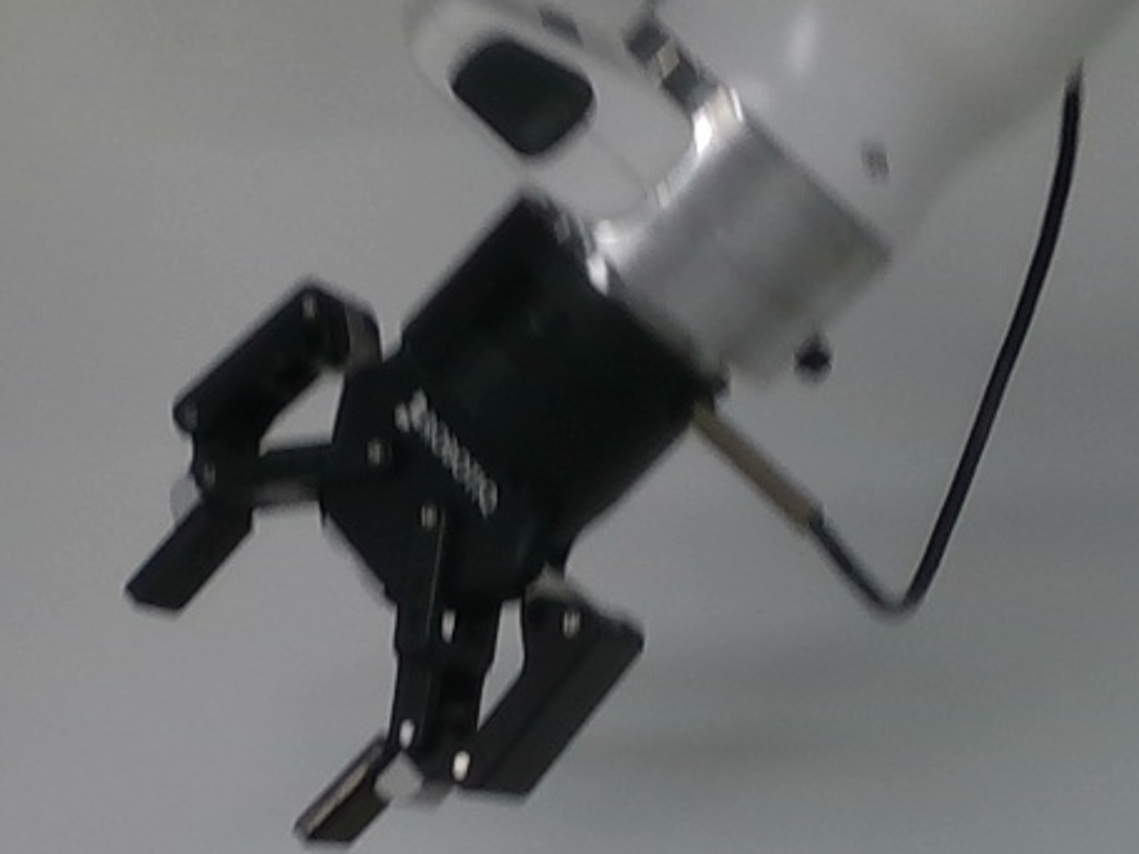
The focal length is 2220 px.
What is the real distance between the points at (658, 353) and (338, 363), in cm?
10.5
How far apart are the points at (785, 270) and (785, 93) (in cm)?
4.1
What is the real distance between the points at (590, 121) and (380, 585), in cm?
13.7
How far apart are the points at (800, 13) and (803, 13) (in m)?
0.001
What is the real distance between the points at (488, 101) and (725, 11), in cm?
5.8
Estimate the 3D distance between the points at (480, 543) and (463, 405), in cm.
4.0
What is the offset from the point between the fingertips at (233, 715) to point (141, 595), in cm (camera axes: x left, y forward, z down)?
2.7, 0.7, -3.4
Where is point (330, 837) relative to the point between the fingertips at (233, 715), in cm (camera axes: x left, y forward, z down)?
-2.9, -2.8, 3.3
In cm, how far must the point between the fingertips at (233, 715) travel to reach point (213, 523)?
5.4
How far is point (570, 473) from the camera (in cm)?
55.5
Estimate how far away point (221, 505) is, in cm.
62.0
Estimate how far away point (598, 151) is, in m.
0.517
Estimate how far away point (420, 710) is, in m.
0.575
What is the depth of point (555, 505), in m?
0.560
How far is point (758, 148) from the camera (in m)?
0.512
